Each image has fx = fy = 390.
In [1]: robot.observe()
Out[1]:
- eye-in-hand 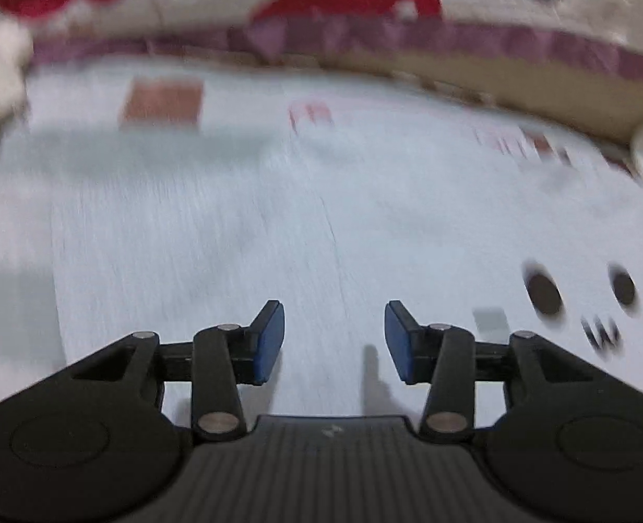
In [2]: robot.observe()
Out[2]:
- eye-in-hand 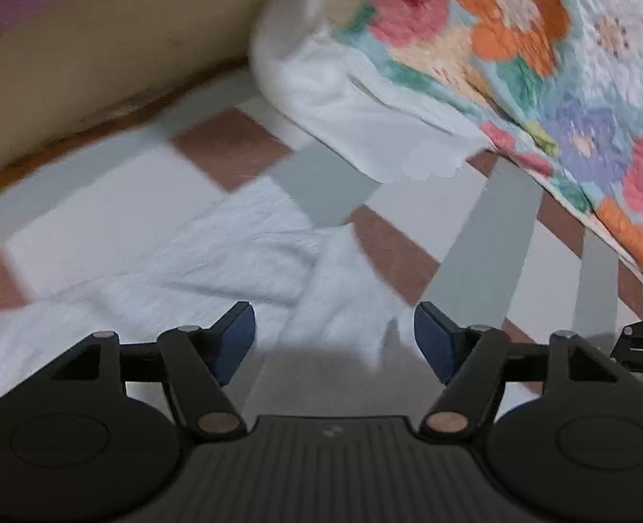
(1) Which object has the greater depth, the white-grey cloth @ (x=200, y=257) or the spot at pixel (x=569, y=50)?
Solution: the spot at pixel (x=569, y=50)
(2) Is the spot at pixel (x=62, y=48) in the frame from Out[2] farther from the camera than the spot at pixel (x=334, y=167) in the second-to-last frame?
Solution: no
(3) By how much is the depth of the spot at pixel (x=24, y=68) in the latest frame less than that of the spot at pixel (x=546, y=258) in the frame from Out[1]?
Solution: 14.0 cm
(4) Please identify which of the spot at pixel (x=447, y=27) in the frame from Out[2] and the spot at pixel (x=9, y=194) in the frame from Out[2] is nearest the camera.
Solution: the spot at pixel (x=9, y=194) in the frame from Out[2]
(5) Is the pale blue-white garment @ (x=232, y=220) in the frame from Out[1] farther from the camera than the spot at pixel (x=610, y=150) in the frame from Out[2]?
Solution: no
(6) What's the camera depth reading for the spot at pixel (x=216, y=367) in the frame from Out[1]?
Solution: 8.6 cm
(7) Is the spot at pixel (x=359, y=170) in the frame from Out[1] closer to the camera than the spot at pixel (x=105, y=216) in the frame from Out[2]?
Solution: no
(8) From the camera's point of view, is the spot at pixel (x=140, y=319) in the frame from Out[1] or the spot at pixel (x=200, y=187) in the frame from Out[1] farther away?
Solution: the spot at pixel (x=200, y=187) in the frame from Out[1]
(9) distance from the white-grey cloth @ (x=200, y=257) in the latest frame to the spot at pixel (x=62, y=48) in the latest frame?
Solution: 14.9 cm
